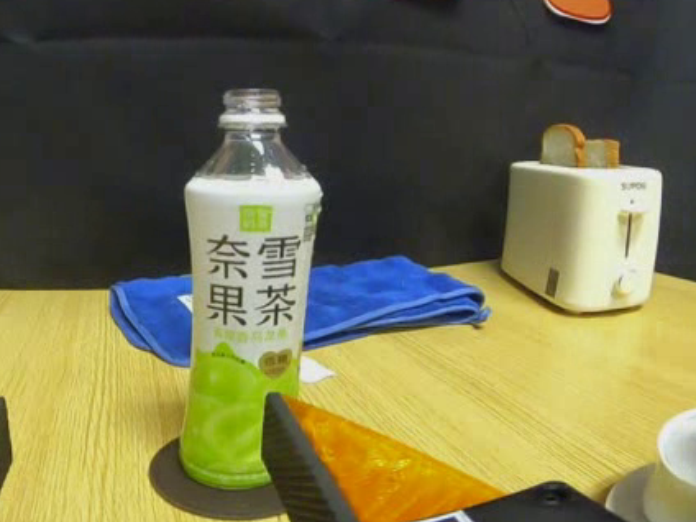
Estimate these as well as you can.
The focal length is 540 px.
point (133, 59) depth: 441 mm
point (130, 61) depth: 441 mm
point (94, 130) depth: 457 mm
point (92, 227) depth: 492 mm
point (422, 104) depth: 554 mm
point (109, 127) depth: 460 mm
